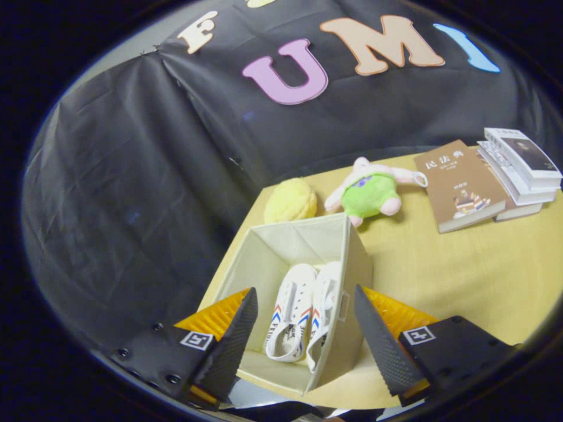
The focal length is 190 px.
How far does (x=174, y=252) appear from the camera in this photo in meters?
0.663

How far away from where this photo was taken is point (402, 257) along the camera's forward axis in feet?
1.032

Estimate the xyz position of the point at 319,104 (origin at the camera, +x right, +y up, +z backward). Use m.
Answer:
(0.132, 0.486, -0.638)

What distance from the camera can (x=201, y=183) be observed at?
0.813m

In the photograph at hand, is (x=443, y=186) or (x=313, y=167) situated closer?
(x=443, y=186)

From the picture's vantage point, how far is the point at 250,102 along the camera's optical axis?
711 millimetres

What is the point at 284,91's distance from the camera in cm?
64.1

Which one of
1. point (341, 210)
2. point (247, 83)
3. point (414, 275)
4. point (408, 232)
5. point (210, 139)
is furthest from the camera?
point (210, 139)

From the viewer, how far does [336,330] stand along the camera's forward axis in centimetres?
15.2

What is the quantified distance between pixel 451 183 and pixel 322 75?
61.0 centimetres

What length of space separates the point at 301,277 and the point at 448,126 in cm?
79.4

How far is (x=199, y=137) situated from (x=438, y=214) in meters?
0.945

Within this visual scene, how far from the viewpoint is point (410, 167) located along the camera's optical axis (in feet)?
1.546

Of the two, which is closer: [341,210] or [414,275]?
[414,275]

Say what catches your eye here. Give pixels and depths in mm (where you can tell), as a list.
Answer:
- desk (472,276)
- storage box (338,346): 148 mm
- yellow fluffy ball (290,201): 521 mm
- plush toy (369,190): 369 mm
- brown book (460,185): 275 mm

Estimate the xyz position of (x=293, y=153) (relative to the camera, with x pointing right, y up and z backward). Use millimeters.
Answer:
(49, 302, -849)

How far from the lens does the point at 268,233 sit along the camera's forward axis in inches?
14.13

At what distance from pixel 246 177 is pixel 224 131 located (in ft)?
0.986
